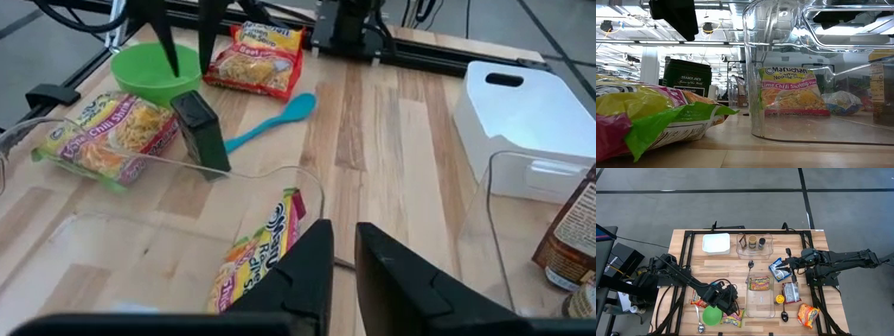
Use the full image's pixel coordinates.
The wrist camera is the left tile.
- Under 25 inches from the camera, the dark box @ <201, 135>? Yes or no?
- yes
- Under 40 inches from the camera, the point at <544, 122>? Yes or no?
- yes
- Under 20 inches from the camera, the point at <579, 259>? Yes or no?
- yes
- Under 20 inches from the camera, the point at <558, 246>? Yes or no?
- yes
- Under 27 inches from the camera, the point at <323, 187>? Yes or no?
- yes
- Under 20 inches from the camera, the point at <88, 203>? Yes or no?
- yes
